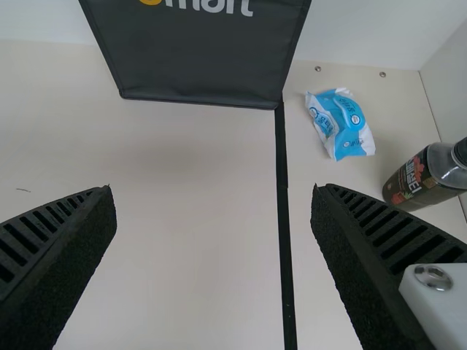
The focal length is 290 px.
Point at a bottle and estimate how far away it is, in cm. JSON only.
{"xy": [419, 181], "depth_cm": 39.0}
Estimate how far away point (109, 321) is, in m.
0.37
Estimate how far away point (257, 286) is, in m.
0.40
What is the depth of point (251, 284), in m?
0.40
